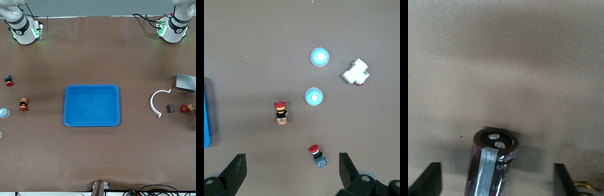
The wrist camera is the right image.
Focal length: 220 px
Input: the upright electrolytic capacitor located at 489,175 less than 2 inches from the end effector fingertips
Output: Yes
